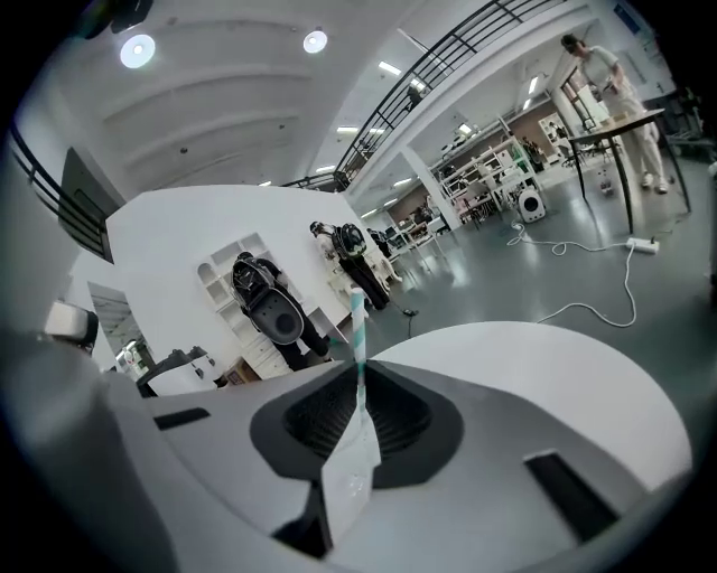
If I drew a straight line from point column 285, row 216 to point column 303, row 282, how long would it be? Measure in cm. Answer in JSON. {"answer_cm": 122.3}
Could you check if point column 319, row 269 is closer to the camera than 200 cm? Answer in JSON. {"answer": false}
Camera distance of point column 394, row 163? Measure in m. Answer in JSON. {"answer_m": 4.540}
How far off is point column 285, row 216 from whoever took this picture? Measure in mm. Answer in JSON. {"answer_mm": 2697}
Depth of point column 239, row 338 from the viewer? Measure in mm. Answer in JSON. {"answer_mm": 1875}
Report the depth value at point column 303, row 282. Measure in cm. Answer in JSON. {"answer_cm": 260.7}
